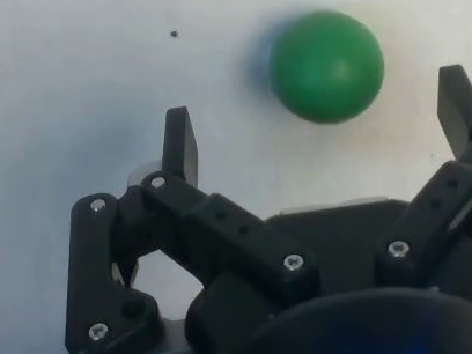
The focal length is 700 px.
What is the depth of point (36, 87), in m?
0.299
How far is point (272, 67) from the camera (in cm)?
27.4
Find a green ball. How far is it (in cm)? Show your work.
Pixel: (325, 58)
Edges: (270, 67), (383, 67)
Size in pixels = 383 - 270 = 113 px
True size: about 4.3 cm
Distance from the camera = focal length * true size / size in pixels = 700 * 4.3 / 113 = 26.6 cm
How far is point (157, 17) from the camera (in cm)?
28.4
